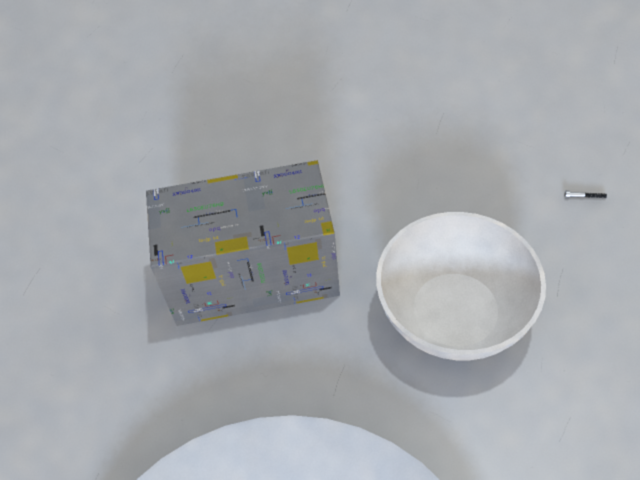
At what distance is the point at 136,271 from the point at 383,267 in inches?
7.52

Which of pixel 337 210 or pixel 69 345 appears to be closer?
pixel 69 345

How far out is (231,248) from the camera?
1.657 feet

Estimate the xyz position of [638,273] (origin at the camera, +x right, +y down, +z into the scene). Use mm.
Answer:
(228, 24, 567)

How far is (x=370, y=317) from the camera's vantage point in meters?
0.560

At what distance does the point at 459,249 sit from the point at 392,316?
0.294ft

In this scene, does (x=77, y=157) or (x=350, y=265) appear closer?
(x=350, y=265)

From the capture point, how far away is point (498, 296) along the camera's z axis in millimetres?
555

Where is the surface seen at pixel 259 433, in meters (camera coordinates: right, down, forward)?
(-0.038, 0.121, 0.496)

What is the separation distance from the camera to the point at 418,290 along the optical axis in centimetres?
56.4

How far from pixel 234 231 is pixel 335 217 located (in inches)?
4.76

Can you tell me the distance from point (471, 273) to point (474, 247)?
19 mm

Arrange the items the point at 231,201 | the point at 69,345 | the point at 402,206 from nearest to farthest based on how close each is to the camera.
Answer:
the point at 231,201
the point at 69,345
the point at 402,206

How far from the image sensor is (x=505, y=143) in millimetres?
644

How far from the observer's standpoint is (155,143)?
2.194 feet

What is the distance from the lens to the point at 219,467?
1.607ft

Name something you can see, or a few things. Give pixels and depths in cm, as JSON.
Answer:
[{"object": "box", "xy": [243, 243], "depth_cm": 50.7}]

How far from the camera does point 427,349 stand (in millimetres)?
500
